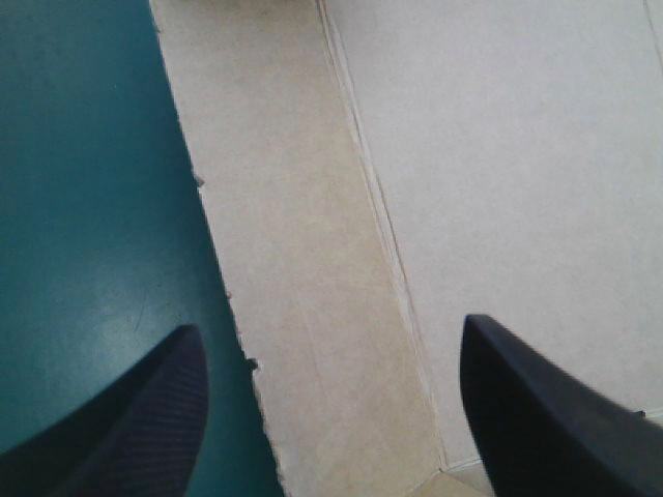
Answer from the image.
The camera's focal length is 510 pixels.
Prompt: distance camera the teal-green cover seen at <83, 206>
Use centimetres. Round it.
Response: 29 centimetres.

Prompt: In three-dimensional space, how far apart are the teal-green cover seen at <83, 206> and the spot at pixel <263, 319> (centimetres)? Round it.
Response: 14 centimetres.

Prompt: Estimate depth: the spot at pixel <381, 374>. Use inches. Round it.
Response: 11 inches.

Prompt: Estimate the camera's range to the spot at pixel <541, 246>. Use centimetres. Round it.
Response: 29 centimetres.

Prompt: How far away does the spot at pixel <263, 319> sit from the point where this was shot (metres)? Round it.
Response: 0.24 metres.

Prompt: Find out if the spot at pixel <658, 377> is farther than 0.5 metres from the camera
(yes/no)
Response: No.

